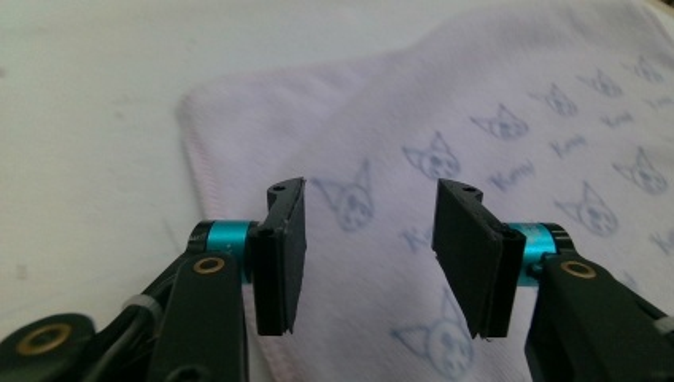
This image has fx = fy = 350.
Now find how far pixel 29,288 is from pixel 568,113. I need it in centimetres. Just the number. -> 26.8
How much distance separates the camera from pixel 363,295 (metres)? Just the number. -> 0.122
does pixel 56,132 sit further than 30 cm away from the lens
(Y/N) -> N
